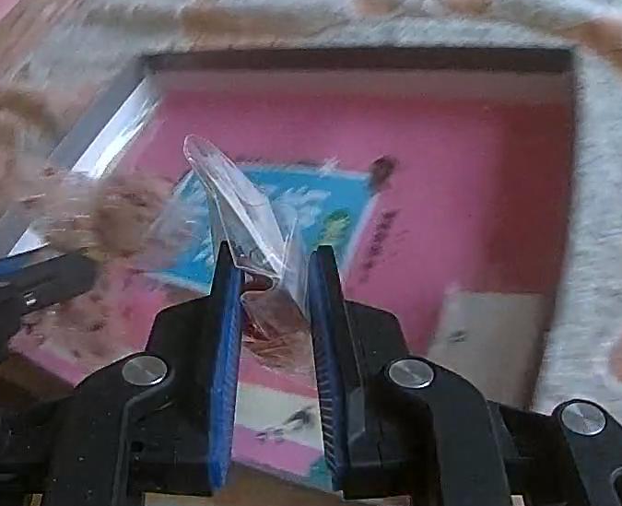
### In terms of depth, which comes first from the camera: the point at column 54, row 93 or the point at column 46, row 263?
the point at column 46, row 263

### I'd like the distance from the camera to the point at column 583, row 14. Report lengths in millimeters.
306 mm

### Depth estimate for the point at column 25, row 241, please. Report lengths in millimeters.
325 mm

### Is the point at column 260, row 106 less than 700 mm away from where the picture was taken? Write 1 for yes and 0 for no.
1

